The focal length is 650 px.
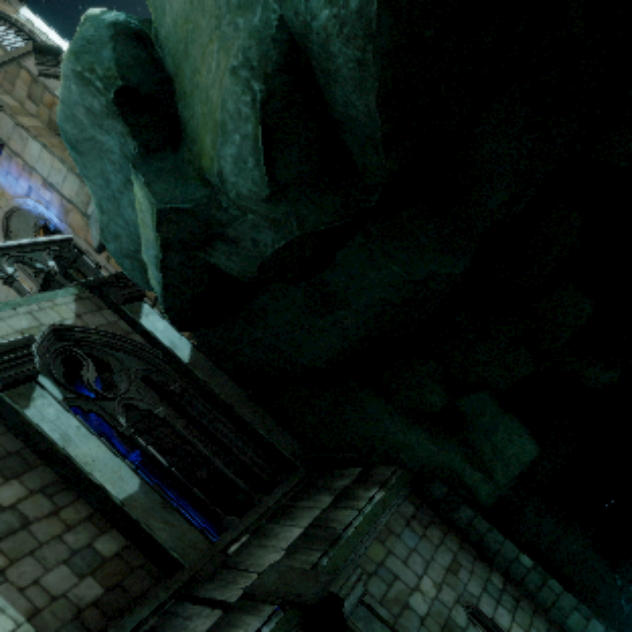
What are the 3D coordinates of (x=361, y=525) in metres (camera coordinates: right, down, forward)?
(0.71, 3.24, 9.50)

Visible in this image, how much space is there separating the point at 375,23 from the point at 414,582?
7468 millimetres

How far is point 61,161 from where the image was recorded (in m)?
17.3

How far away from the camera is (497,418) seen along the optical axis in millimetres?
11401

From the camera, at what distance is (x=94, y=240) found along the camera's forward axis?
16665mm

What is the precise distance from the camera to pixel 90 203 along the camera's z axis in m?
17.2

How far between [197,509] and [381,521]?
4.60 metres

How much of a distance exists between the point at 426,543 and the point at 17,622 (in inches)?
237

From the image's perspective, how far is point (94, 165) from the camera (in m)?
9.19

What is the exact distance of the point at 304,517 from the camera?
31.8ft

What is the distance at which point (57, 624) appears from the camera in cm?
742

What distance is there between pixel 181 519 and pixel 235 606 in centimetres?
173

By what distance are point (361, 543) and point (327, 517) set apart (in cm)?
69

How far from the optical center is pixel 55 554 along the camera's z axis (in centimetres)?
815

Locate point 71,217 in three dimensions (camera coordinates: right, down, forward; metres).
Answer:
(-6.07, -2.28, 17.66)

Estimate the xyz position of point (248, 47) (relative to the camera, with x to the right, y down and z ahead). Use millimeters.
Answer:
(-595, -2465, 6705)

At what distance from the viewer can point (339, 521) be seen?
9.46 m
